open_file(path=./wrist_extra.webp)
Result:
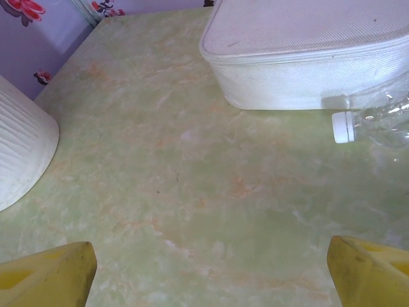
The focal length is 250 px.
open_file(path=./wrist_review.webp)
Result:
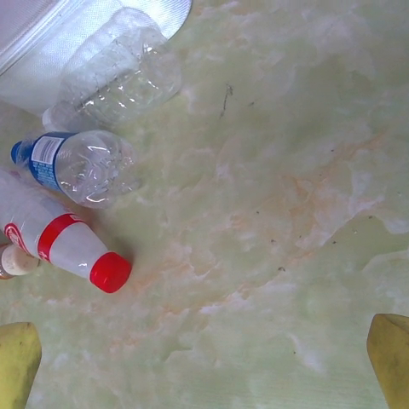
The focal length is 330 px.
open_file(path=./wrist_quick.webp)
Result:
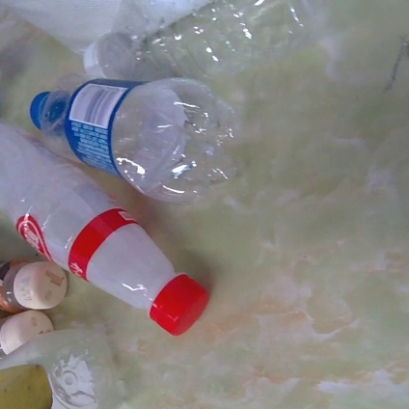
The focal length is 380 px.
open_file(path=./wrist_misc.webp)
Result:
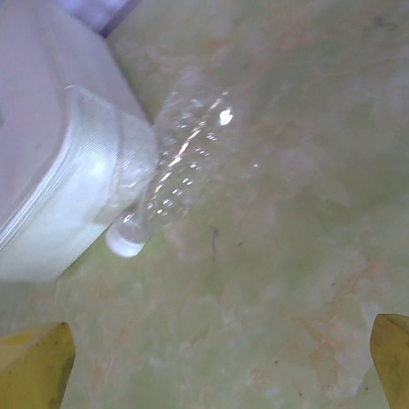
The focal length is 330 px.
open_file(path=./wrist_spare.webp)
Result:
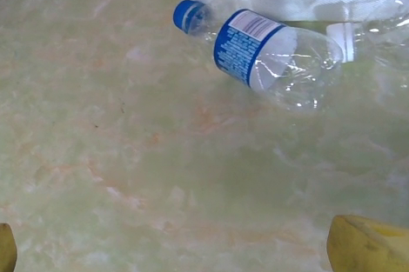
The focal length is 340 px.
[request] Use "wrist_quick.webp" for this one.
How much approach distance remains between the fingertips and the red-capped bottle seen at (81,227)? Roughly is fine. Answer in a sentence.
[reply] Along the tool axis, the red-capped bottle seen at (81,227) sits beyond the tool tip by 123 mm.
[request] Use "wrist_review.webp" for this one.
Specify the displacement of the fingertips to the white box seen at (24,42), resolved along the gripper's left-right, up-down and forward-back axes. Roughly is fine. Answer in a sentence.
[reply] My fingers reach the white box seen at (24,42) once I move 140 mm left, 80 mm up and 225 mm forward.
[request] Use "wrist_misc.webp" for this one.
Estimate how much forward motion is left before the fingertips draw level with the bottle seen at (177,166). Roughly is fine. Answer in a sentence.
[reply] The forward offset of the bottle seen at (177,166) from the gripper's fingertips along the tool axis is 211 mm.
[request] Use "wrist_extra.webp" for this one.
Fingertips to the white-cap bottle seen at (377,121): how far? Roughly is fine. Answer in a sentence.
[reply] The straight-line distance between the gripper tips and the white-cap bottle seen at (377,121) is 262 mm.
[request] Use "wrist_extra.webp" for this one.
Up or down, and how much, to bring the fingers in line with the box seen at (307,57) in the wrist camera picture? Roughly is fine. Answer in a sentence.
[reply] From the hand camera's perspective, the box seen at (307,57) is offset from the gripper centerline by 56 mm up.
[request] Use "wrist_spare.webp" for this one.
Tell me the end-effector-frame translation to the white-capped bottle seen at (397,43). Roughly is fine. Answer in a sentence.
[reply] The three-part move needed to put the fingertips on the white-capped bottle seen at (397,43) is 191 mm right, 2 mm up and 205 mm forward.
